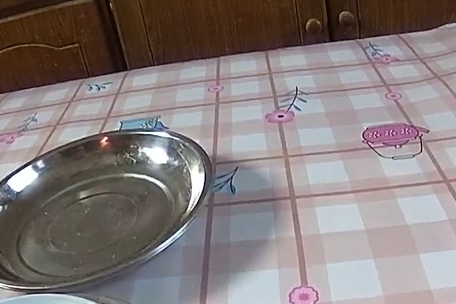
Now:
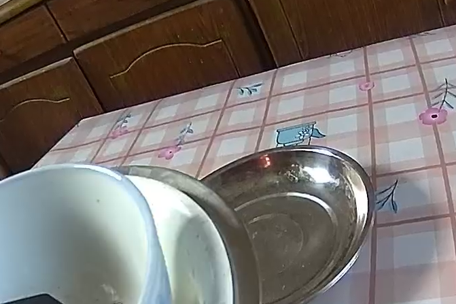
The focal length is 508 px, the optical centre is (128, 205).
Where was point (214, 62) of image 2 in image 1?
[68, 67]
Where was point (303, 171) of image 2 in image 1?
[142, 153]
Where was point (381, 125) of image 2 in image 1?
[226, 121]
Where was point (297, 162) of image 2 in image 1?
[136, 144]
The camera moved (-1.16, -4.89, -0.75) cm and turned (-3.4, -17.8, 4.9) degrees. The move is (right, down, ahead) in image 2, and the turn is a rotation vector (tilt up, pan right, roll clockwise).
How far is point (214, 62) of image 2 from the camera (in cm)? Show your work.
Same point in image 1: (68, 67)
Lens distortion: too large to triangulate
Depth ≈ 88.3 cm
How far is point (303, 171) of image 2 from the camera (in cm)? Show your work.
Same point in image 1: (142, 153)
Lens distortion: too large to triangulate
Depth ≈ 43.1 cm
